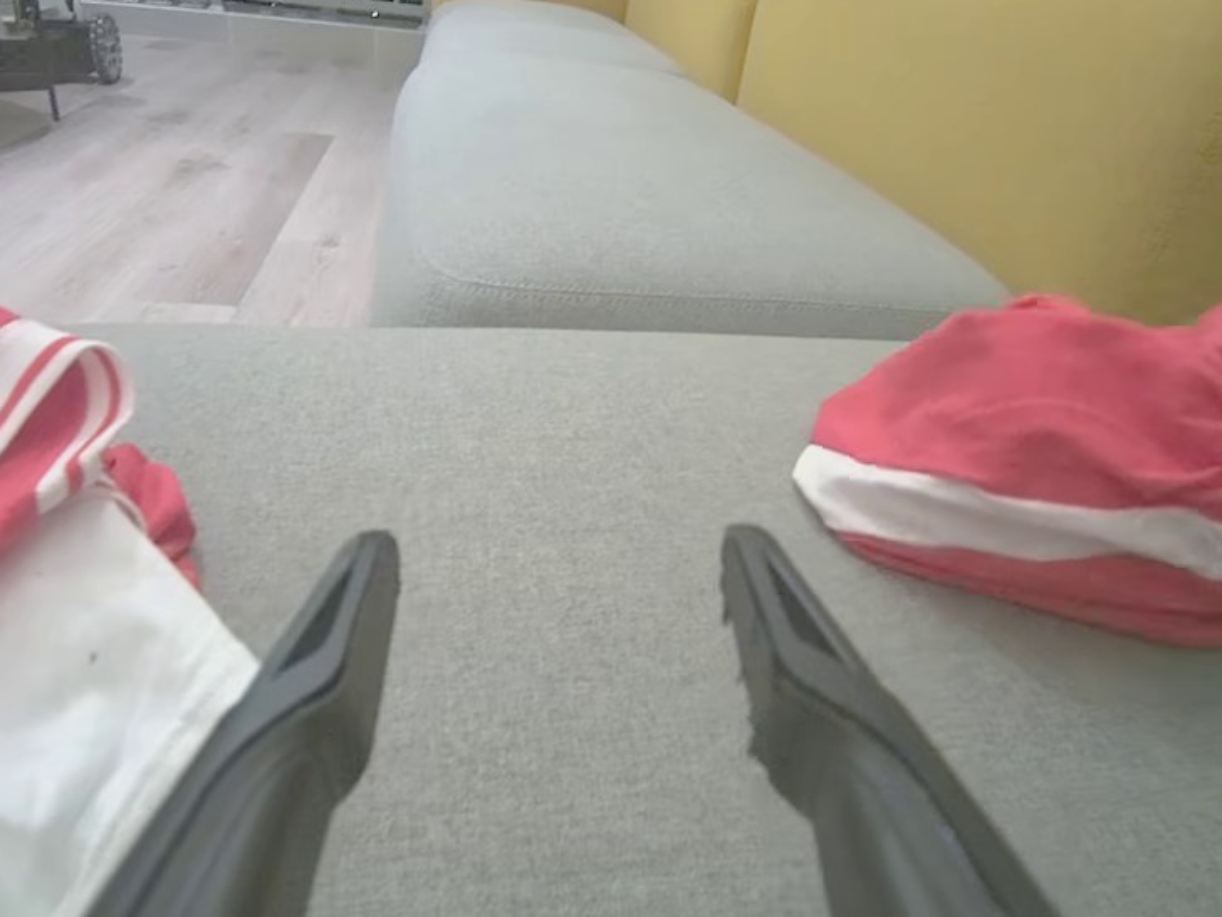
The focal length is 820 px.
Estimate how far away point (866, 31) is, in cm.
111.0
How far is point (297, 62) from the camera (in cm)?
328.4
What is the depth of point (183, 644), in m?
0.192
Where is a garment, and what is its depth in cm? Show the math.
Position in the image: (1095, 466)
Edges: (1095, 621), (1170, 328)
Size in pixels = √((1170 - 1095)² + (621 - 328)²) = 302 px
True size ≈ 9.9 cm
Depth = focal length · true size / size in pixels = 820 · 9.9 / 302 = 26.9 cm
